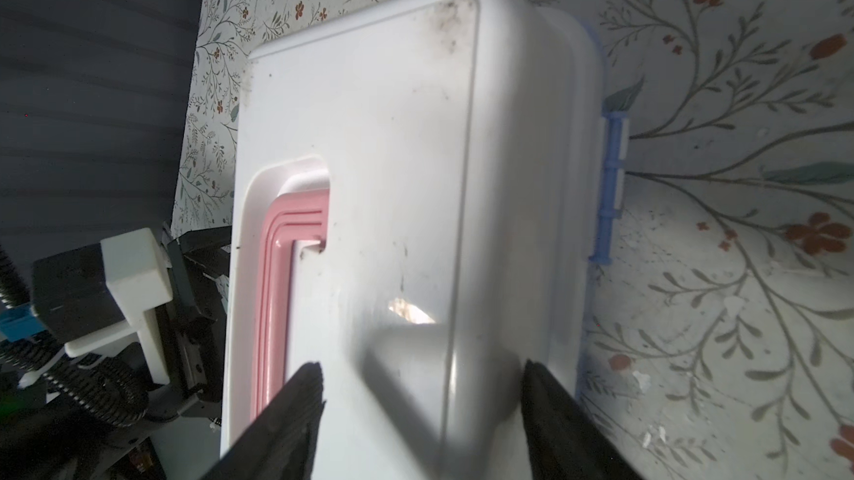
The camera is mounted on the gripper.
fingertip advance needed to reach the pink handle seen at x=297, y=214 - 5 centimetres.
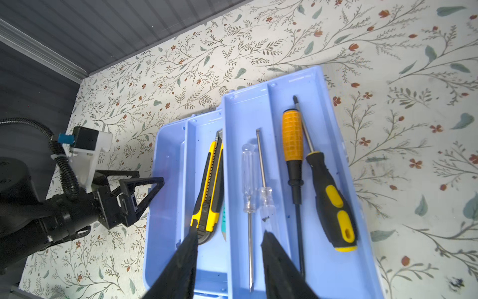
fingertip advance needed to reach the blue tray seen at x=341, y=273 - 3 centimetres.
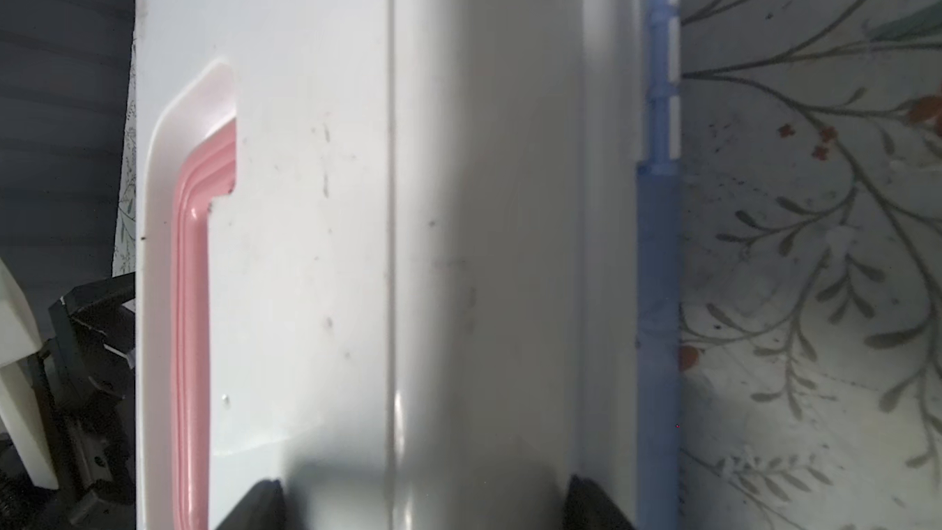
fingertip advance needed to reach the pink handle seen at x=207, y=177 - 5 centimetres.
